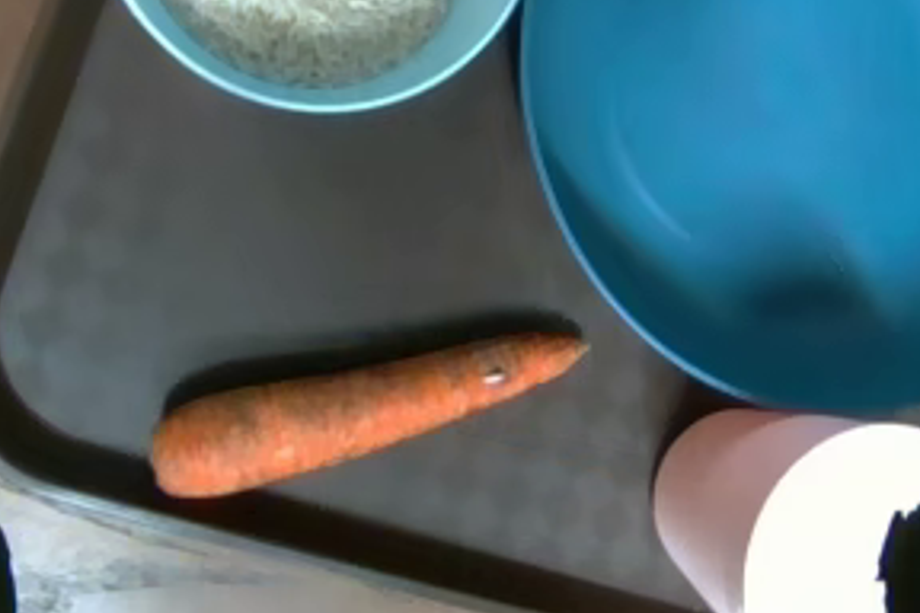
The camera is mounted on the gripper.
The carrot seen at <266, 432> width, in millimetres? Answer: 23 mm
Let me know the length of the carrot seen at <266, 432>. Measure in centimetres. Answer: 12.9 cm
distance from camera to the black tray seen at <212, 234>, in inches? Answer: 12.2 in
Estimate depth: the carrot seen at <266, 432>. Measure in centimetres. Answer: 28.4 cm
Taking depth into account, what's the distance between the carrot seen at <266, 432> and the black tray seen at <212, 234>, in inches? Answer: 2.5 in
